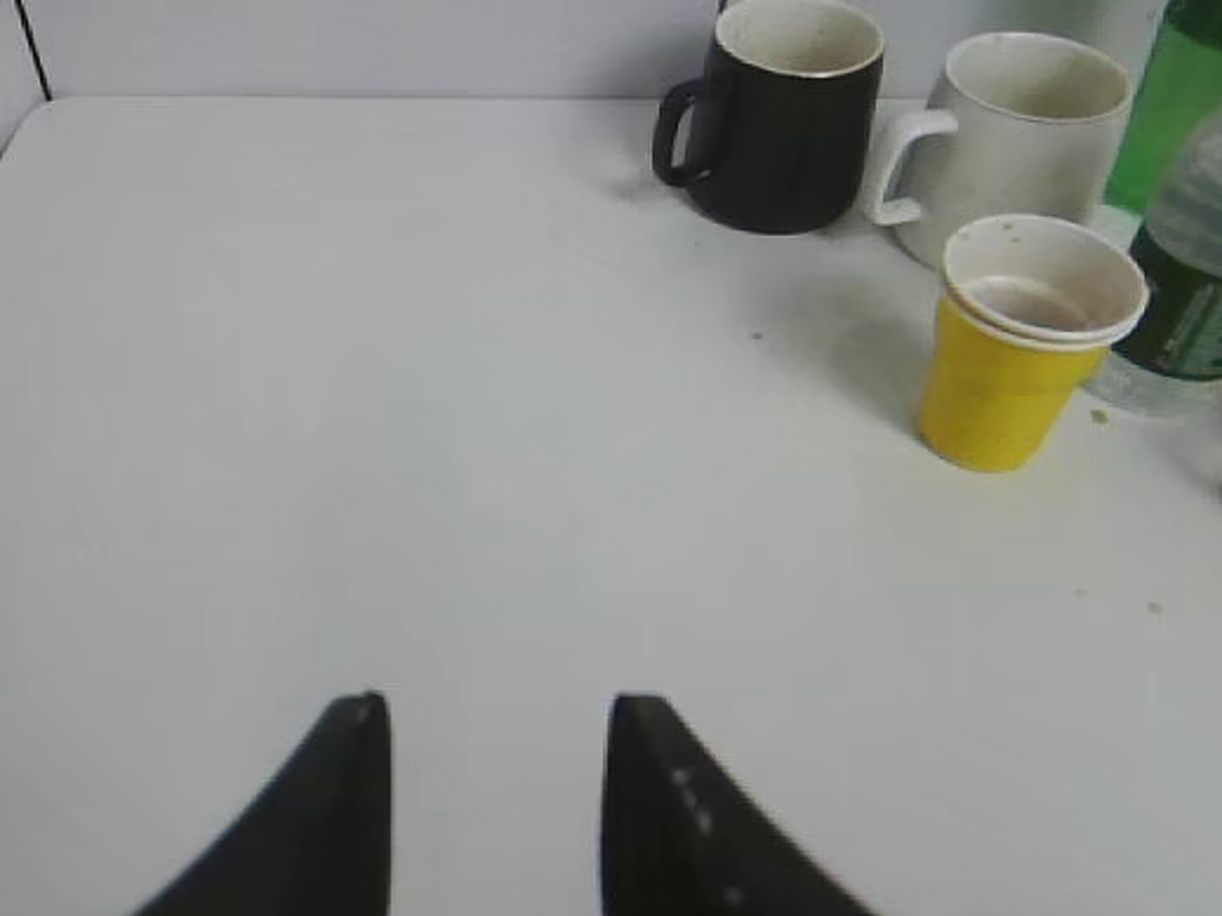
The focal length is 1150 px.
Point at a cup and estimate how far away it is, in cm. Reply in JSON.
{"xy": [1015, 133], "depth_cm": 51.0}
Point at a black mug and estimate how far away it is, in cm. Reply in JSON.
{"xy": [785, 95], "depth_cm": 53.8}
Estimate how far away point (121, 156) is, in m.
0.641
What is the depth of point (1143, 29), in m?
0.661
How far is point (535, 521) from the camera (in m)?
0.459
